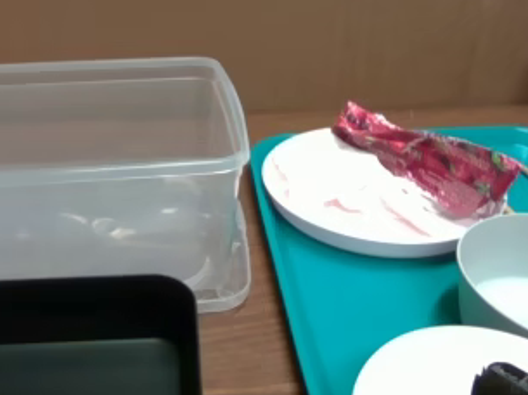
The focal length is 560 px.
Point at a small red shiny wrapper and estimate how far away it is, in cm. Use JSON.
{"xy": [466, 174], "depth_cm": 40.5}
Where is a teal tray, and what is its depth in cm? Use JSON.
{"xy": [362, 298], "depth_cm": 35.6}
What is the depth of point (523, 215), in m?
0.349
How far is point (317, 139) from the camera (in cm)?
51.2
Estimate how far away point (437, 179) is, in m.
0.418
